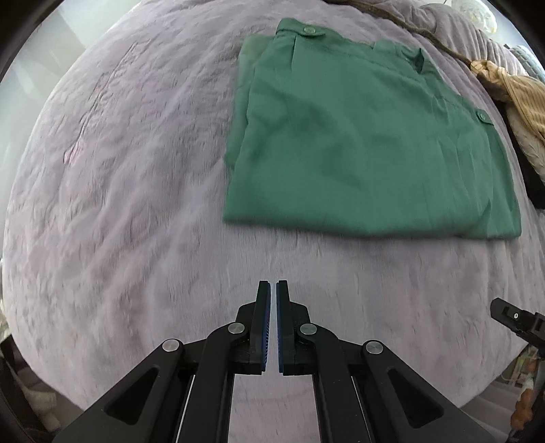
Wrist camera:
depth at the lilac bedspread located at 136,204: 0.212 m
the green buttoned garment located at 368,143–the point at 206,279 distance: 0.254 m
measured depth of the green buttoned garment located at 368,143: 0.235 m
distance camera to the point at 276,227: 0.211 m
line length the point at 276,227 to the lilac bedspread located at 136,204: 0.171 m
the point at 263,190 camera depth: 0.206 m
the point at 358,85 depth (from camera): 0.238 m
measured depth of the point at 281,104: 0.216 m
